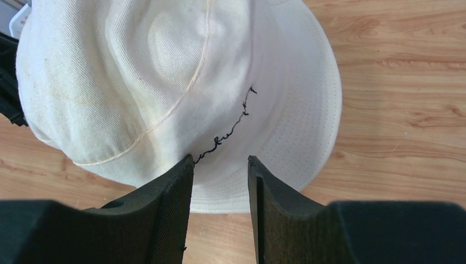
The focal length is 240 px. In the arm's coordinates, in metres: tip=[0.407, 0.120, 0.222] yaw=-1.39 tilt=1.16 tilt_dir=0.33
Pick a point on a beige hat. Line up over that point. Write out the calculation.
Beige hat: at (160, 80)
Going straight down, the gripper lands at: (273, 181)
Offset right in the image ≈ -0.021 m
Offset up in the image ≈ 0.039 m
Image right, in the arm's axes = (cos(yaw), sin(yaw)) = (cos(-1.39), sin(-1.39)) = (0.180, -0.984)
Image up, in the arm's axes = (-sin(yaw), cos(yaw)) = (0.984, 0.180)
Move = offset right × image right + offset up × image up = -0.021 × (0.180, -0.984) + 0.039 × (0.984, 0.180) = (0.035, 0.028) m
Goal = tip + move = (0.407, 0.120) + (0.035, 0.028) = (0.442, 0.148) m
Length of the move = √(0.035² + 0.028²) = 0.045 m
Already lined up (within 0.02 m)? 0.045 ≥ 0.02, so no
